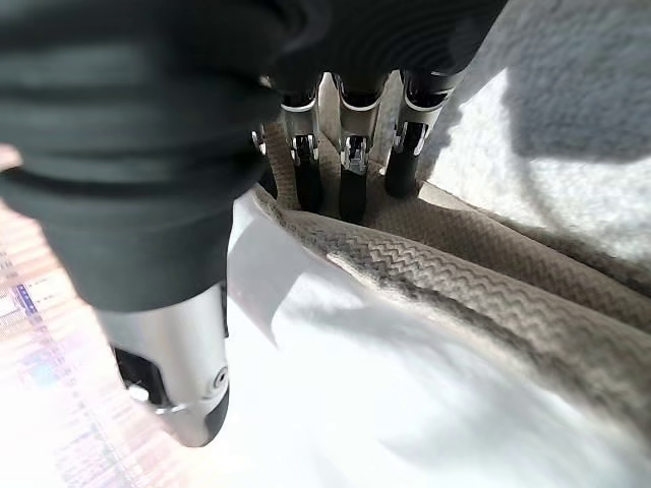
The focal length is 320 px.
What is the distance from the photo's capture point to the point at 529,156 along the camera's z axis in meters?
0.111

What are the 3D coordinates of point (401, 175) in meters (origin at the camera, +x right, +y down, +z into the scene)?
(0.041, -0.038, 0.144)

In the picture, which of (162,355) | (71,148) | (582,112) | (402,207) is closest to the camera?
(71,148)

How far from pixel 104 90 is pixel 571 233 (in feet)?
0.441

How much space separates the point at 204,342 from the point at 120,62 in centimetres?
5.6

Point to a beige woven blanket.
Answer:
[488, 294]

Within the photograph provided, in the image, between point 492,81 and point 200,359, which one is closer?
point 200,359

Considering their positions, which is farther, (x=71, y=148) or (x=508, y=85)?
(x=508, y=85)

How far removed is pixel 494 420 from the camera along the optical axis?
87mm

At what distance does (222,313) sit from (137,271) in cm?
2.4

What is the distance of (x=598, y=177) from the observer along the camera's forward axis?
100 millimetres

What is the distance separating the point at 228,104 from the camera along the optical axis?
0.169ft

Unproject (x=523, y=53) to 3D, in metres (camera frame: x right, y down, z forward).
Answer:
(0.067, -0.065, 0.101)

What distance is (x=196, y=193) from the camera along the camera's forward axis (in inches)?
2.13

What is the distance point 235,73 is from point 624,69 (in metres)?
0.104

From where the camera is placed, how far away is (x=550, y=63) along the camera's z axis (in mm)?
97

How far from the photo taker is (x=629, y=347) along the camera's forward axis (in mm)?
83

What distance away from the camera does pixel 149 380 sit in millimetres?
73
